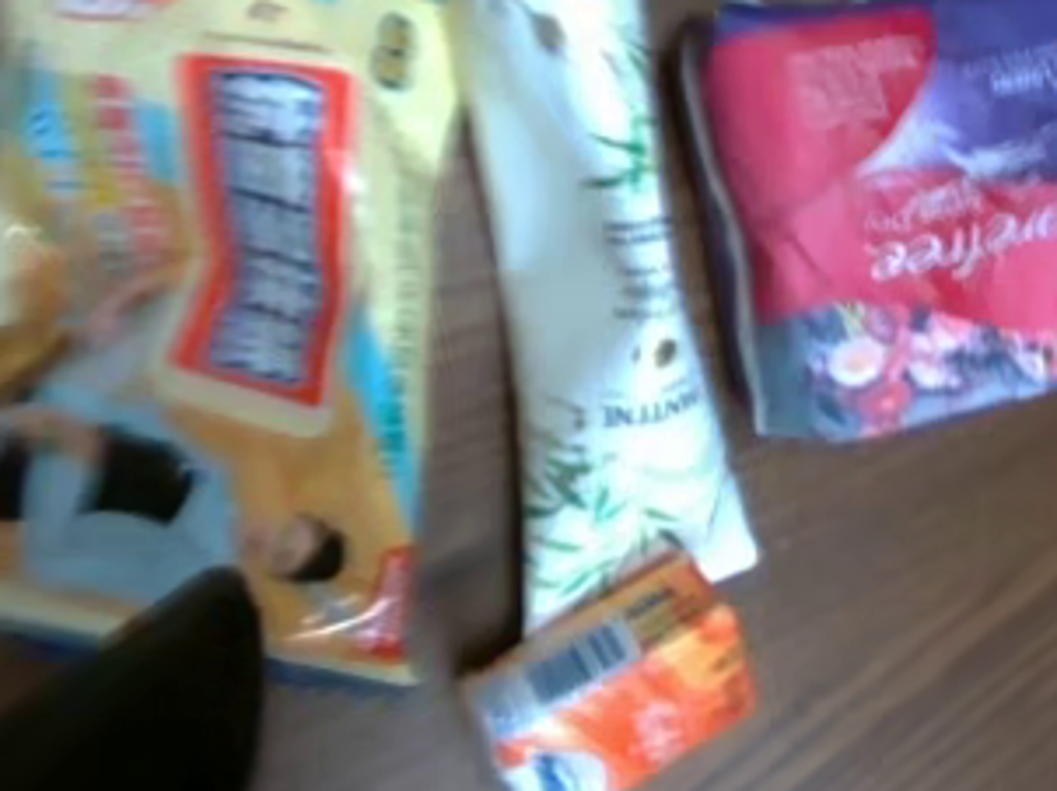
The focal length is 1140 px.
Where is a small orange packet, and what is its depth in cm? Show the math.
Position in the image: (624, 684)
Edge pixels: (498, 765), (735, 616)
Span in the image = sqrt((735 - 498)^2 + (765 - 616)^2) = 280 px
Physical span ≈ 7.3 cm
Depth = focal length * physical span / span in the image = 1140 * 7.3 / 280 = 29.7 cm
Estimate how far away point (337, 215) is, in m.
0.272
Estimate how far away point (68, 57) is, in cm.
26.9
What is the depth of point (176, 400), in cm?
27.5
